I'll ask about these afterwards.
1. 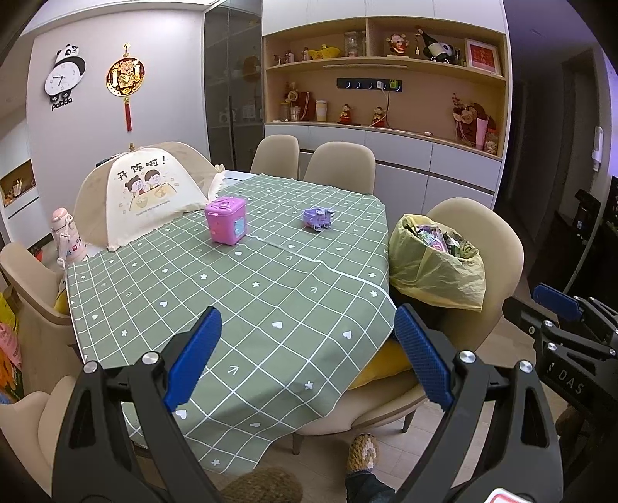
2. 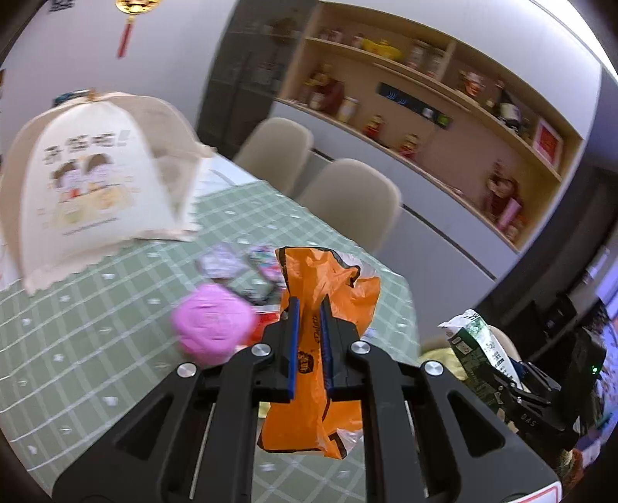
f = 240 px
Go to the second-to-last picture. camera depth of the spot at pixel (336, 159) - 47.8 inches.
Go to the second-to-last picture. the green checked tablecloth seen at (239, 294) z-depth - 16.2 inches.
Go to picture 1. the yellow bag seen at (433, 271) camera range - 16.5 inches.
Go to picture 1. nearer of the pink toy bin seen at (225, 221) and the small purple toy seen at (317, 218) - The pink toy bin.
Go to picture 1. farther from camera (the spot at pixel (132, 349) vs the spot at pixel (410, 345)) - The spot at pixel (132, 349).
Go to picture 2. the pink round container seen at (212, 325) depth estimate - 9.4 inches.
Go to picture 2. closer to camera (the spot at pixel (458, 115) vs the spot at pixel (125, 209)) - The spot at pixel (125, 209).
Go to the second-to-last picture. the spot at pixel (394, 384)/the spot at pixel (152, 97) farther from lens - The spot at pixel (152, 97).
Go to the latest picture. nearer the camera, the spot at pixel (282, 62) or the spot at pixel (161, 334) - The spot at pixel (161, 334).
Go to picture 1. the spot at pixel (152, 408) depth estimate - 1.9 inches.
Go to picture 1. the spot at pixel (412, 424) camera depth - 30.3 inches.
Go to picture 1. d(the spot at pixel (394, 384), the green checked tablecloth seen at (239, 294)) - 18.8 inches.
